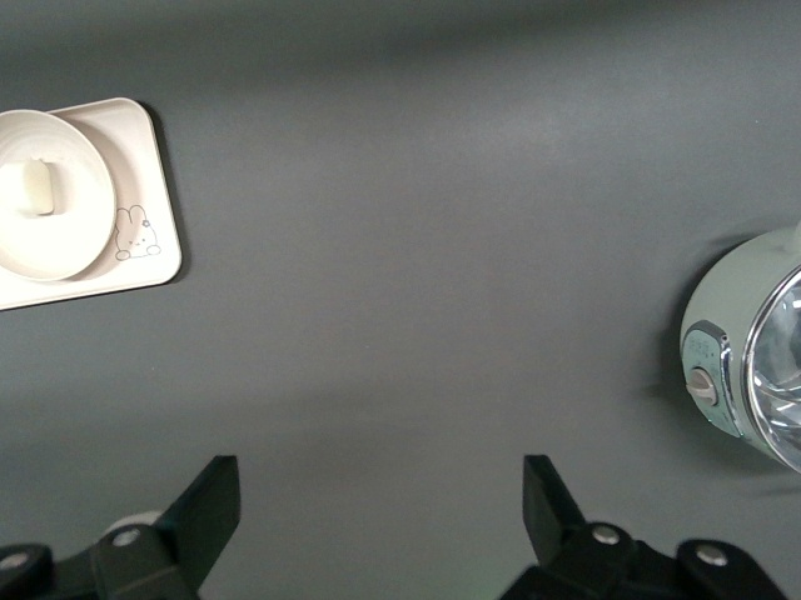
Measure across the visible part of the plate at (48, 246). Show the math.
Real size ≈ 19.6 cm
Opposite edges: (58, 118), (58, 279)
Apparent size = 279 − 118 = 161 px
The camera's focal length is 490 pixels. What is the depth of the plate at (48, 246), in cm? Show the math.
Depth = focal length × real size / apparent size = 490 × 19.6 / 161 = 59.7 cm
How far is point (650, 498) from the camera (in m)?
0.604
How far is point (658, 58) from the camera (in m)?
0.527
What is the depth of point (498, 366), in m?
0.591
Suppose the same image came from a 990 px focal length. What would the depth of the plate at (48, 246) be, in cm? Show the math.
Depth = focal length × real size / apparent size = 990 × 19.6 / 161 = 120.5 cm
